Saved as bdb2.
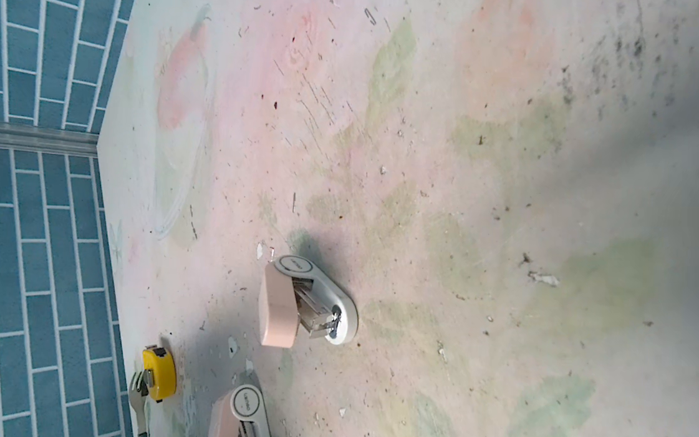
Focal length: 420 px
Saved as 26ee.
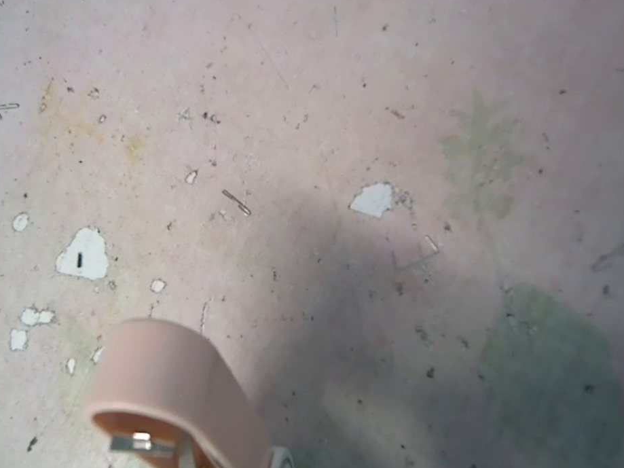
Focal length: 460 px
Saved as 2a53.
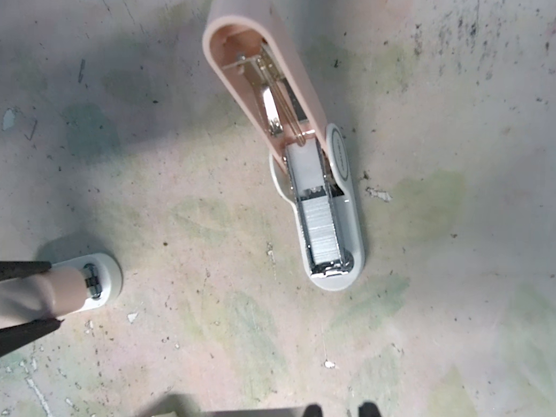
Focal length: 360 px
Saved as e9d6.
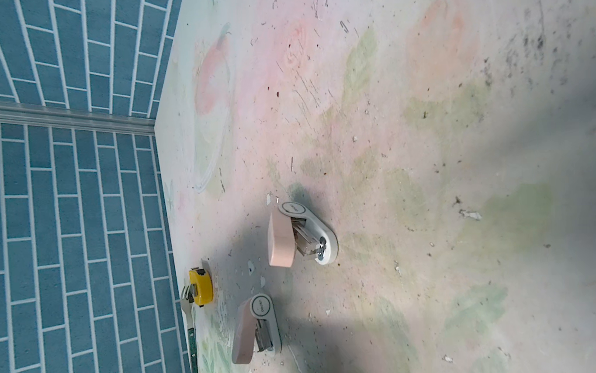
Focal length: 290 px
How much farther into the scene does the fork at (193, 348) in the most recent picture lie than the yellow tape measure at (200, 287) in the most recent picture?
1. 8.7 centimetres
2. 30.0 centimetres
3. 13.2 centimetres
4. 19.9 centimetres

3

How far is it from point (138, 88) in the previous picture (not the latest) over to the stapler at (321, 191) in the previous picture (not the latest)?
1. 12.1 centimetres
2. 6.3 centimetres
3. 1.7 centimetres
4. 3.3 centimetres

1

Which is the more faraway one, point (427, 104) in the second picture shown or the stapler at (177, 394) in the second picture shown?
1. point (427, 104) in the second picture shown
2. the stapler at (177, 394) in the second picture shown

1

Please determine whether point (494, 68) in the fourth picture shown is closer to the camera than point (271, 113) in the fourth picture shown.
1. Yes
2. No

1

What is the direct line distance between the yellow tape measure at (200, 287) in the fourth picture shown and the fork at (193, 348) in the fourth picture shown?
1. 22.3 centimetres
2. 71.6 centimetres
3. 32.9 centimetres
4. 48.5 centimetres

1

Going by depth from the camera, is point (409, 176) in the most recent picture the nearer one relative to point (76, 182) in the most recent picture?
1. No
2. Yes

2

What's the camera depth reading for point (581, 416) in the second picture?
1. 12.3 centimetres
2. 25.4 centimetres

1

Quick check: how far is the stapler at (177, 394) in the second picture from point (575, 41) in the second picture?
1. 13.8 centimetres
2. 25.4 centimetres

1

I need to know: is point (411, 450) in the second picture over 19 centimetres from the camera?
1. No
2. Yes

1

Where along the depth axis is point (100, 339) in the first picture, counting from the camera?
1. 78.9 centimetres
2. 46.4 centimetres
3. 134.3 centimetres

1

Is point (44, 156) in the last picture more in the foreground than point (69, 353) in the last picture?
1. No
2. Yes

1

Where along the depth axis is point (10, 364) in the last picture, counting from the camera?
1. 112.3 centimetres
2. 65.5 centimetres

2

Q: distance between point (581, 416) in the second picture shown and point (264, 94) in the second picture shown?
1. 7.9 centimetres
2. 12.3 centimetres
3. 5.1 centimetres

2

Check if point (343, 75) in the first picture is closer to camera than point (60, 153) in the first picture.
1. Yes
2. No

1

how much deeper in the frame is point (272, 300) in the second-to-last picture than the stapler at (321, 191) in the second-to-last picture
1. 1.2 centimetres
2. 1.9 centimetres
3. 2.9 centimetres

3

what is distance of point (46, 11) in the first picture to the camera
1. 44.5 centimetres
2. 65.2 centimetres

2

